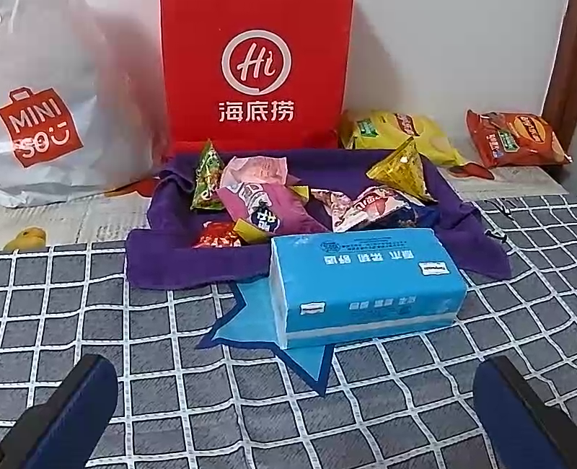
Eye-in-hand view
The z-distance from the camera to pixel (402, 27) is 618 millimetres.
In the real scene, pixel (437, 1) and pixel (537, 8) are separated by 209 millimetres, point to point.
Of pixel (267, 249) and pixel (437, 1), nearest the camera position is pixel (267, 249).
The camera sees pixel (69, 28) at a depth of 397 millimetres.
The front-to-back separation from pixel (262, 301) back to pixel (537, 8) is 216 millimetres.
